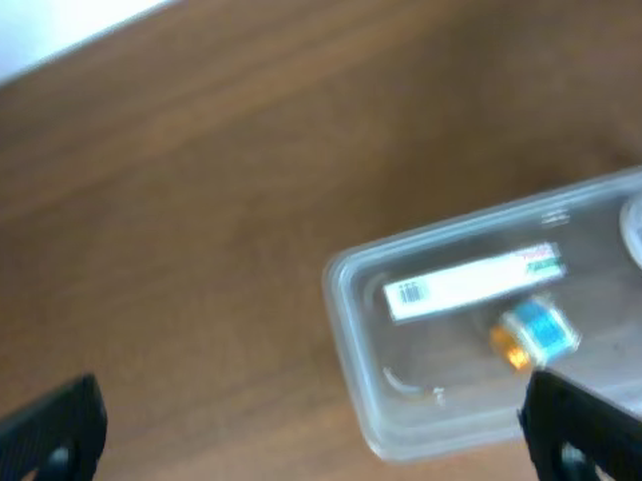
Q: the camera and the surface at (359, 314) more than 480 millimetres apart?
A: No
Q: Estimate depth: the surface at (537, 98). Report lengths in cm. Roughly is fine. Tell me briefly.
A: The surface at (537, 98) is at a depth of 37 centimetres.
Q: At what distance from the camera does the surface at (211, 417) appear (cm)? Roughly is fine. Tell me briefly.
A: Looking through the camera, the surface at (211, 417) is about 38 centimetres away.
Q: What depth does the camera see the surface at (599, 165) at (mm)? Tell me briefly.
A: The depth of the surface at (599, 165) is 358 millimetres.
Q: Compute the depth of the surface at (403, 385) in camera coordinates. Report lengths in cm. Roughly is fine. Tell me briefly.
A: The camera is separated from the surface at (403, 385) by 36 centimetres.
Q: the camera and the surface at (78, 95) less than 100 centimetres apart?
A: Yes
